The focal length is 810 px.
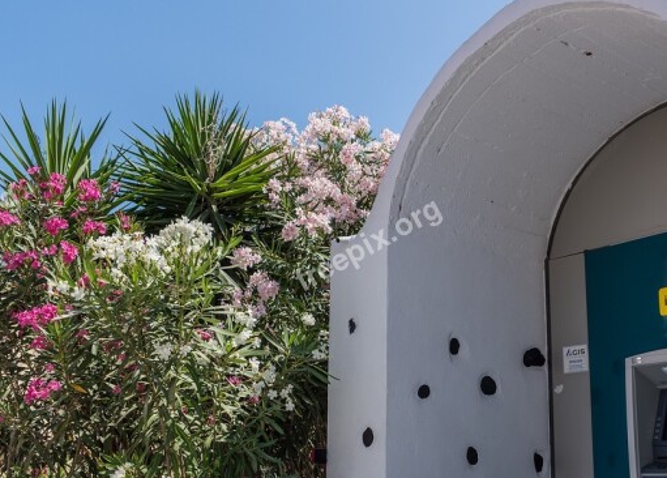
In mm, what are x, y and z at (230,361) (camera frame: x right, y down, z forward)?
(-636, 758, 5056)

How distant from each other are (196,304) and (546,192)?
2.64m

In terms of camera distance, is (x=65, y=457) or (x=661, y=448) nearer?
(x=661, y=448)

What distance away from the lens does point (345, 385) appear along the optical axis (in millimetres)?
5303

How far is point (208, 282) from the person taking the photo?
5.33 m

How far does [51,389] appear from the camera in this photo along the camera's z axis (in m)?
5.31

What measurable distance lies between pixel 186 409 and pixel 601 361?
2762mm

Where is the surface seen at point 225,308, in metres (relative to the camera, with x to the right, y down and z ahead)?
(-0.69, 0.45, 5.26)

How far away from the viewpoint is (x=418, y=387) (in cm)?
506

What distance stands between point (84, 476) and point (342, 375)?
2.12m

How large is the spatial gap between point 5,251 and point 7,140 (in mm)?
1336

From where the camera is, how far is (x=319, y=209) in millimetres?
6698

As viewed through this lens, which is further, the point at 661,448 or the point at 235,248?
the point at 235,248

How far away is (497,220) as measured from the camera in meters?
5.73

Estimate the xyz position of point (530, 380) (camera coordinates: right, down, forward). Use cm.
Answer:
(140, 101, 564)

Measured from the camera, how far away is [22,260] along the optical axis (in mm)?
6034

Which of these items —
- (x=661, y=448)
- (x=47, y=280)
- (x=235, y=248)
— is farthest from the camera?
(x=235, y=248)

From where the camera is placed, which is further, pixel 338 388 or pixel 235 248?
pixel 235 248

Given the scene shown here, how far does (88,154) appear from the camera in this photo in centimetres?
719

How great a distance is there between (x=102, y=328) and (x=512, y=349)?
8.91 feet

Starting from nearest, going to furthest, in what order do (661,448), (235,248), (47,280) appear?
(661,448) < (47,280) < (235,248)

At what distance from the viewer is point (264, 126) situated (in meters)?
8.03

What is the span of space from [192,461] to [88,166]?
10.4 feet
